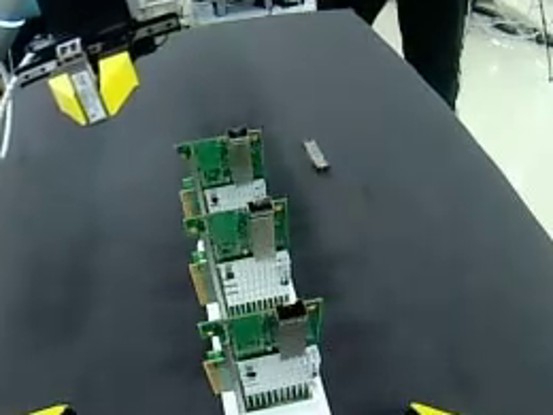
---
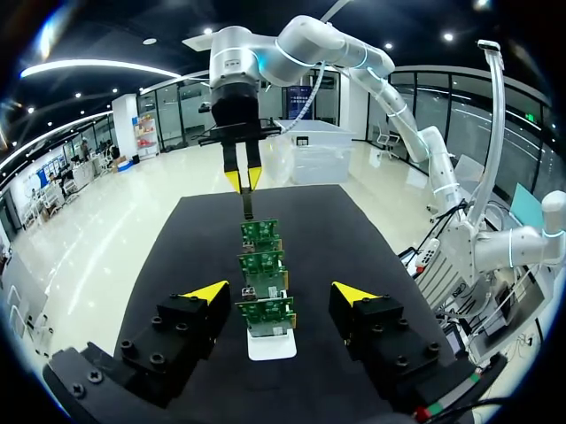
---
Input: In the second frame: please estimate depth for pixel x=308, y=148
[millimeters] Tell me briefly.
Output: 2277 mm.
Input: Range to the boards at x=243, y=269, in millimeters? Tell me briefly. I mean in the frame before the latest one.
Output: I'd estimate 302 mm.
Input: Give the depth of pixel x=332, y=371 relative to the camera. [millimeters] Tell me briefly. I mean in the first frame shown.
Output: Roughly 346 mm.
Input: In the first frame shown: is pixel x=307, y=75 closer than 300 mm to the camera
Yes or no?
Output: No
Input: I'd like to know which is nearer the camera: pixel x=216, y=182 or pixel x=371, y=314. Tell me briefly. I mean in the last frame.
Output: Looks like pixel x=371, y=314.
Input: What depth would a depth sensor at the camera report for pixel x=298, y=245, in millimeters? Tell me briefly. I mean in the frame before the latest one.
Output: 438 mm or so.
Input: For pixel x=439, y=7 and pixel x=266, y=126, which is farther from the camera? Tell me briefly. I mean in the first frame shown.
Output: Pixel x=439, y=7 lies farther out.
